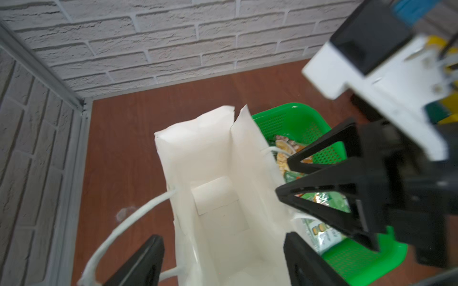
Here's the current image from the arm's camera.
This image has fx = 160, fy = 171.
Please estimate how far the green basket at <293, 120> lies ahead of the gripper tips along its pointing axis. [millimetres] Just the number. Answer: 367
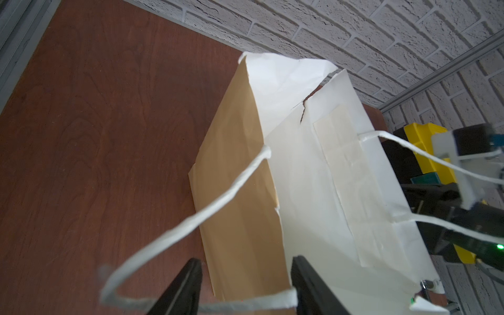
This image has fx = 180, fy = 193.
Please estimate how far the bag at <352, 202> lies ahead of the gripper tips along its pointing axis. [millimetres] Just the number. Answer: 86
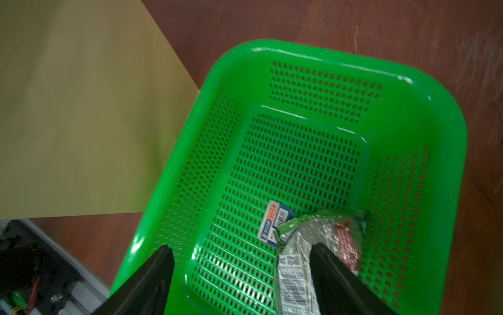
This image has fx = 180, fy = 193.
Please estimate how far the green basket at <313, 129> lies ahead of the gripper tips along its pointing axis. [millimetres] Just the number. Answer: 194
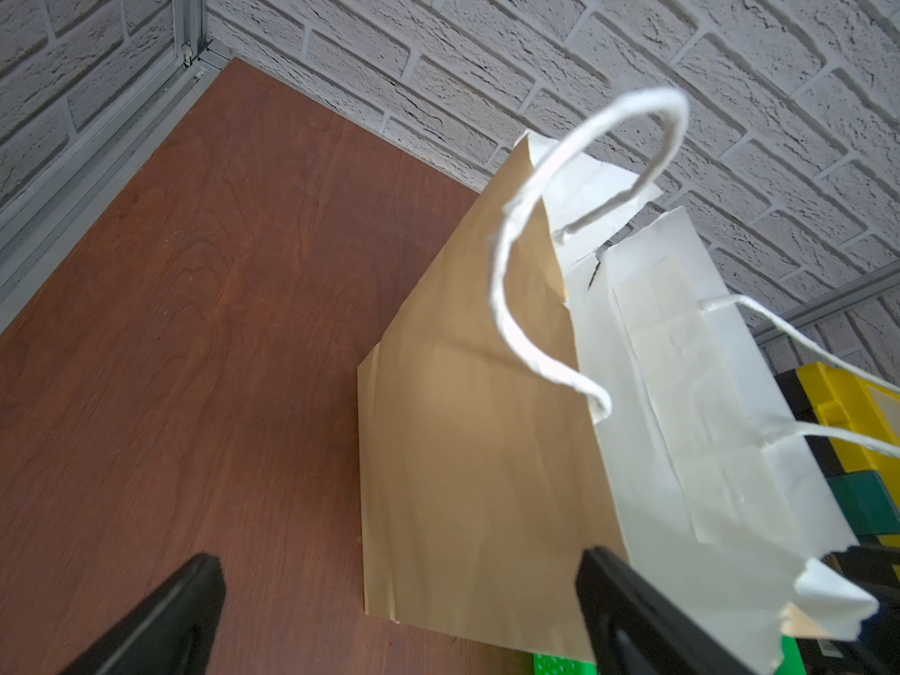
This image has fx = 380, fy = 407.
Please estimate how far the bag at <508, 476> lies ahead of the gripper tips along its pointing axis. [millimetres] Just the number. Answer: 61
